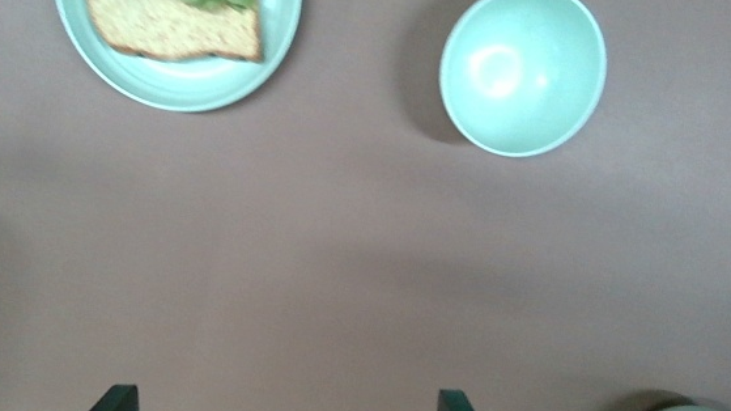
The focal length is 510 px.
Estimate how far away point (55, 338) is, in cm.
51.2
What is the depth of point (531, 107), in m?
0.454
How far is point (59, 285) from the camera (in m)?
0.497
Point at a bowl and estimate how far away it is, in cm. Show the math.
Location: (523, 59)
Endpoints: (466, 12), (581, 128)
Span in pixels = sqrt((581 - 466)^2 + (128 - 12)^2) = 163 px
True span: about 13.6 cm
Depth = focal length * true span / span in pixels = 510 * 13.6 / 163 = 42.6 cm
